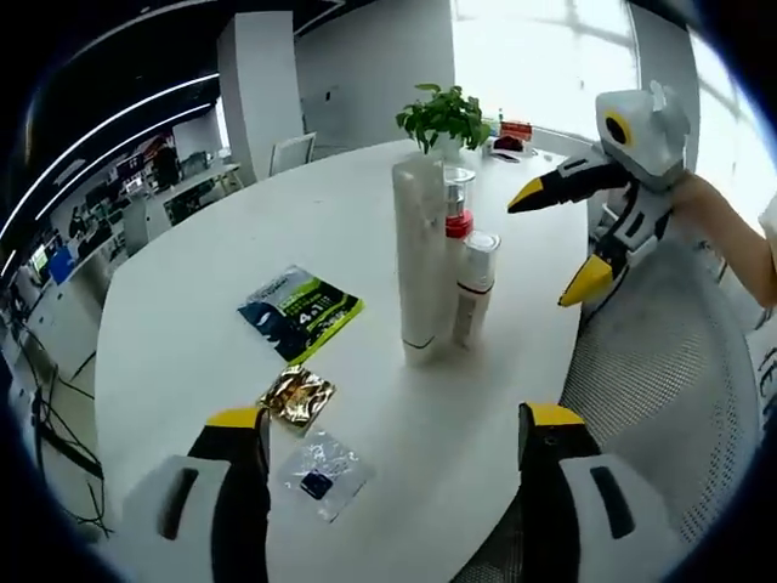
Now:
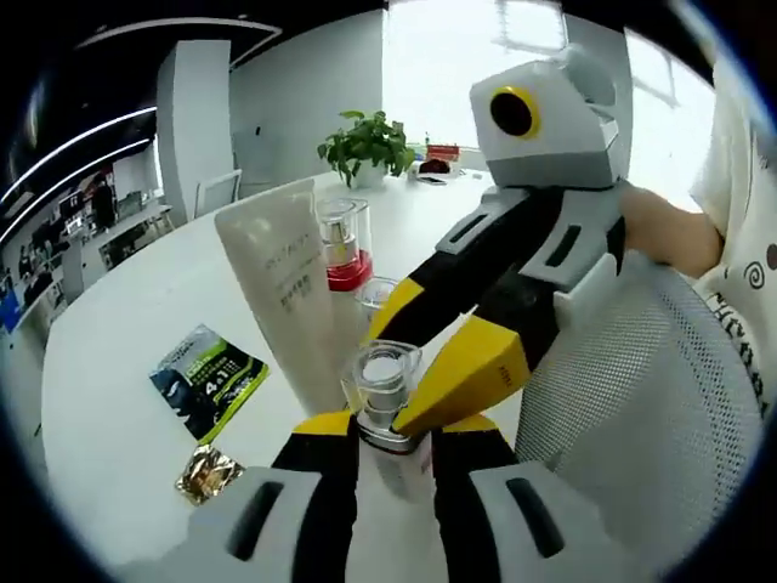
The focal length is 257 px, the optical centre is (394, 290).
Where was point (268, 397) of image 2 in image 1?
[362, 328]
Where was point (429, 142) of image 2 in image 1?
[502, 119]
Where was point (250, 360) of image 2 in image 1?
[345, 296]
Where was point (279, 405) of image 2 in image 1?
[373, 334]
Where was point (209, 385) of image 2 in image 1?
[303, 316]
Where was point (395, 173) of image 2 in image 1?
[470, 146]
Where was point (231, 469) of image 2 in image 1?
[319, 386]
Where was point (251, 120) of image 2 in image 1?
[320, 86]
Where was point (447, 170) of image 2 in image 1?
[520, 148]
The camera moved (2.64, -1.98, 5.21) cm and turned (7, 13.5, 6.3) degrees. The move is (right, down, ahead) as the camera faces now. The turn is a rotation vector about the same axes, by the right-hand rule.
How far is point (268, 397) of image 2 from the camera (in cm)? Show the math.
In image 1: (362, 328)
Lens distortion: too large to triangulate
Estimated depth ≈ 21.3 cm
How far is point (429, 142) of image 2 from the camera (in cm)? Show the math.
In image 1: (502, 119)
Lens distortion: too large to triangulate
Estimated depth ≈ 150.4 cm
